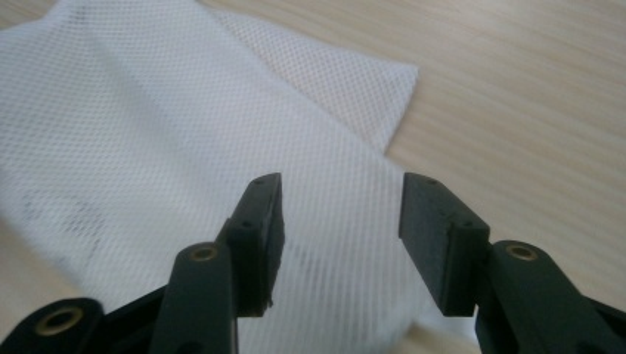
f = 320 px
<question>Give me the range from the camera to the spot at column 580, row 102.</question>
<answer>Approx. 19.6 centimeters.</answer>
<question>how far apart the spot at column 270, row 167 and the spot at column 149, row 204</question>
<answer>Approx. 7.8 centimeters.</answer>
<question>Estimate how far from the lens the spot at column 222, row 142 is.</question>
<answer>Approx. 20.5 centimeters.</answer>
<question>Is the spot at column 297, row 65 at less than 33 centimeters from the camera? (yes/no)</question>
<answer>Yes.</answer>
